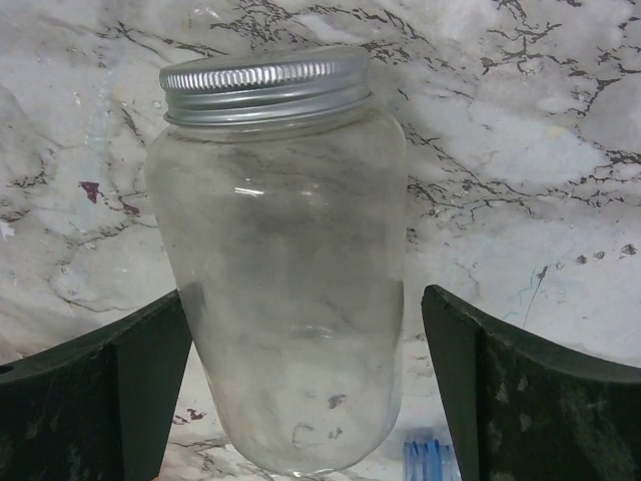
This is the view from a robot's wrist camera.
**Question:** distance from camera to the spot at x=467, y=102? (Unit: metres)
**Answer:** Around 0.14 m.

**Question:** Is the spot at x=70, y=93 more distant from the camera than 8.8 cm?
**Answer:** yes

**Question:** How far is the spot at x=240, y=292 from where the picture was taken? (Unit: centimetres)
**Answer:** About 11 cm.

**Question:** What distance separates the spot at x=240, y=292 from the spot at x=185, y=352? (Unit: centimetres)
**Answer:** My estimate is 4 cm.

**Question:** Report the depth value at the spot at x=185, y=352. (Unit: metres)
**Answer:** Roughly 0.14 m.

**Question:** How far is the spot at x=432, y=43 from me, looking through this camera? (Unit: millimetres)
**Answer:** Roughly 130 mm from the viewpoint.

